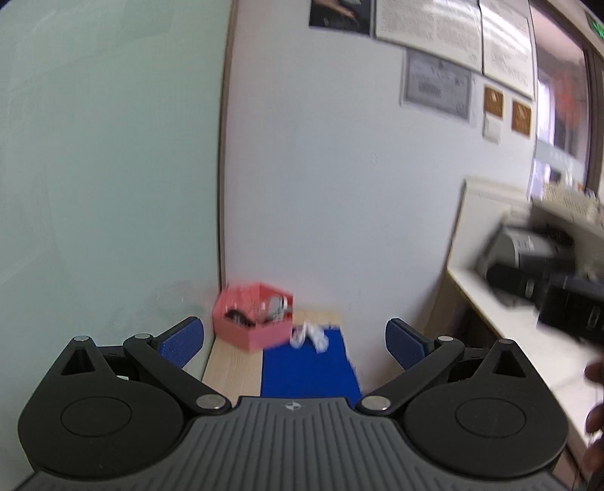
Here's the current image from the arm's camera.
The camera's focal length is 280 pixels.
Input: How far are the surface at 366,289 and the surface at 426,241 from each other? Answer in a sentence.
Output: The real-world distance between the surface at 366,289 and the surface at 426,241 is approximately 29.0 centimetres.
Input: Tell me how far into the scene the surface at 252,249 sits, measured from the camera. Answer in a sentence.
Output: The surface at 252,249 has a depth from the camera of 98.4 centimetres.
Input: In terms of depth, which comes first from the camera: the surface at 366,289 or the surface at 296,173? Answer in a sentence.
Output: Between the surface at 296,173 and the surface at 366,289, the nearer to the camera turns out to be the surface at 296,173.
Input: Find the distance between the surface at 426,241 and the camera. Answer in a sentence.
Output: From the lens, the surface at 426,241 is about 97.7 centimetres away.
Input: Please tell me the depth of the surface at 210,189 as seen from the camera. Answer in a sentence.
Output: The surface at 210,189 has a depth from the camera of 76.6 centimetres.
